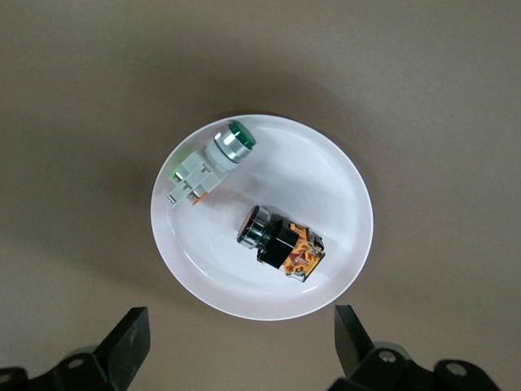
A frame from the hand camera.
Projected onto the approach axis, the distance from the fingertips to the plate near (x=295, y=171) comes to 10.1 centimeters.
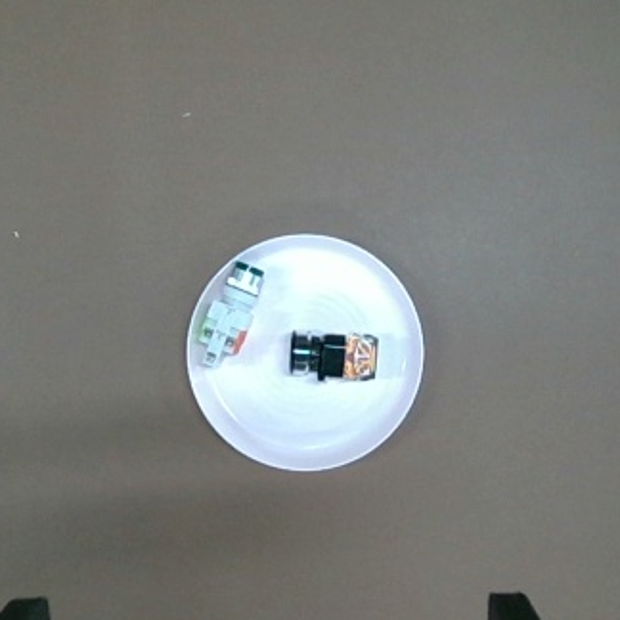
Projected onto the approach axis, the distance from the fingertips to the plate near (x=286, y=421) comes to 42.7 centimeters.
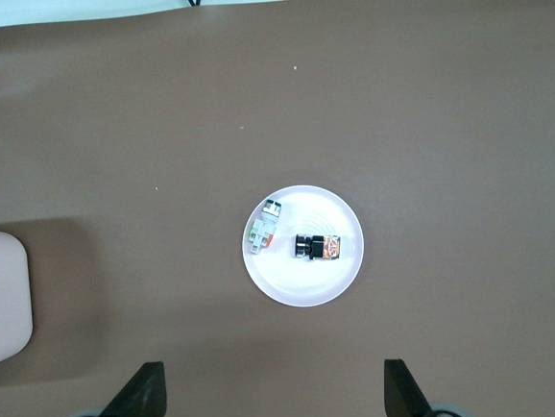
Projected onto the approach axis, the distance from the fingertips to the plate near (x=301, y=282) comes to 41.1 centimeters.
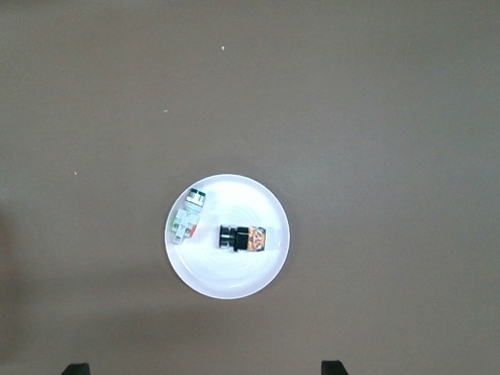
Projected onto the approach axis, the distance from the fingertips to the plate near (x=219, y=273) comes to 42.8 centimeters.
